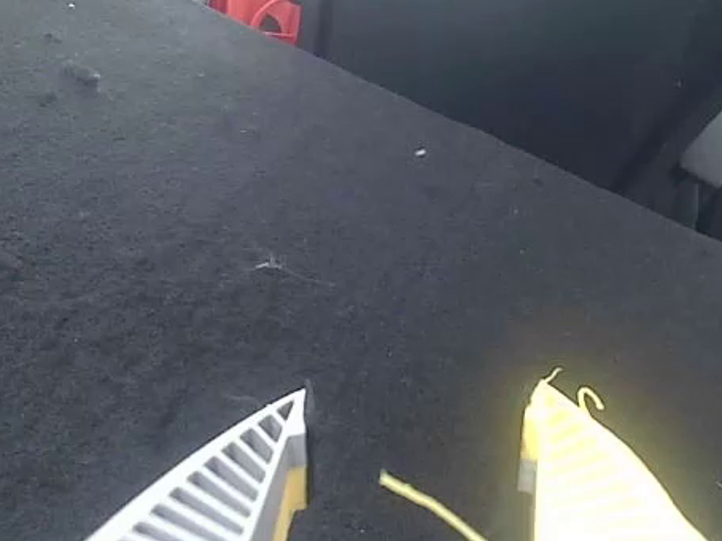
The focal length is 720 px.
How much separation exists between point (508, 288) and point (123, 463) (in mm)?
216

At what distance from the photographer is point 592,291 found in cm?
40.6

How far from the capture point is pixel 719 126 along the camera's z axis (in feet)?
2.936

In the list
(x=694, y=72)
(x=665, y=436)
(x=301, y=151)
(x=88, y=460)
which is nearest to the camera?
(x=88, y=460)

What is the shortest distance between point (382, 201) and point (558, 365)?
140 mm

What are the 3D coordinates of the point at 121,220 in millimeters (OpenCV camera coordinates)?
(-118, -25, 362)

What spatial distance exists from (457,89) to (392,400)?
21.03 inches

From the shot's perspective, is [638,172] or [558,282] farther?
[638,172]

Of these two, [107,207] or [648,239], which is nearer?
[107,207]

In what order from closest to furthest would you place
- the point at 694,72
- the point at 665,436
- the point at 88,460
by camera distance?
the point at 88,460, the point at 665,436, the point at 694,72

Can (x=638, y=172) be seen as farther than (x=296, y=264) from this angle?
Yes

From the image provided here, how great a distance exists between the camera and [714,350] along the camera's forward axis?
1.290 ft

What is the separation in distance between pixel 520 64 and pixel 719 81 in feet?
0.609

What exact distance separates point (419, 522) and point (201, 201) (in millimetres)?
204

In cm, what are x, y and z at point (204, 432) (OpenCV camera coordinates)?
(-6.1, 6.3, 28.5)

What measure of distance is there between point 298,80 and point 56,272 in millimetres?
240

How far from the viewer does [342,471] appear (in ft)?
0.935

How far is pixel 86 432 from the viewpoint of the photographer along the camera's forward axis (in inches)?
10.77

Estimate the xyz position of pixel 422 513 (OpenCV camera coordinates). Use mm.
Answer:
(24, 94, 279)

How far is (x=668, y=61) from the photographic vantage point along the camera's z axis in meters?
0.660

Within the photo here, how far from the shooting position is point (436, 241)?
0.408 m

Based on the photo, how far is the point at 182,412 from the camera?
0.289 m

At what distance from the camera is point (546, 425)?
0.122 meters
